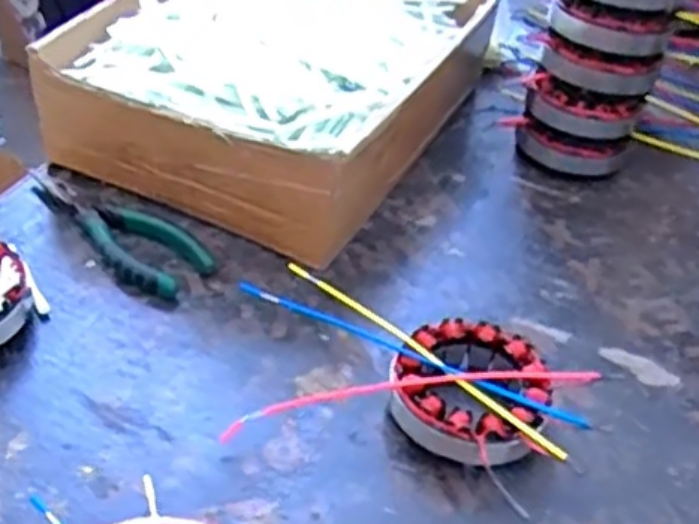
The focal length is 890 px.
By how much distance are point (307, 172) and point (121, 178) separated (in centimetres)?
16.1

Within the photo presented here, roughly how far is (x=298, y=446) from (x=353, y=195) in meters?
0.177

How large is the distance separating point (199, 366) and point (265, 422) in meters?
0.056

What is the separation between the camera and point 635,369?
0.544 meters

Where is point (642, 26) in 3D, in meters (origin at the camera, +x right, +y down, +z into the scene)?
(0.201, -0.162, 0.622)

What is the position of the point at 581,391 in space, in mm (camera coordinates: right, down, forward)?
(134, 75, 523)

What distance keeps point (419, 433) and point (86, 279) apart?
233 mm

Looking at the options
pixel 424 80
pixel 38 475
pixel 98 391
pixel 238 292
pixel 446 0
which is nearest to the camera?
pixel 38 475

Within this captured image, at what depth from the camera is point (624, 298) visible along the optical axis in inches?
23.48

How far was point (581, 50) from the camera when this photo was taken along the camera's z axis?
2.126ft

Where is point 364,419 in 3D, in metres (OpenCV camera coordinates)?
(0.008, 0.086, 0.486)

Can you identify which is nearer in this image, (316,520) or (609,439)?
(316,520)

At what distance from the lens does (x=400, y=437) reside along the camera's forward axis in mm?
481

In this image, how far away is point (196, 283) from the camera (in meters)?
0.558

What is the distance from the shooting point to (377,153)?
0.574m

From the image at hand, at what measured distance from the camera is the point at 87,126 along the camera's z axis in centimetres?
59.6

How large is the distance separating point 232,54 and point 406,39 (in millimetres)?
157

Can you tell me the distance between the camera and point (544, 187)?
2.263 feet

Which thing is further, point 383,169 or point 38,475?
point 383,169

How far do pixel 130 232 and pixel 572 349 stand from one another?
0.950 feet

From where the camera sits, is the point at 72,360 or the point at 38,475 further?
the point at 72,360

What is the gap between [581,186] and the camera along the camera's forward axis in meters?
0.694

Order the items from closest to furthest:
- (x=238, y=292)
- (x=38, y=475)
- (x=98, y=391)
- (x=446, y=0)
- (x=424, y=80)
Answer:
(x=38, y=475)
(x=98, y=391)
(x=238, y=292)
(x=424, y=80)
(x=446, y=0)
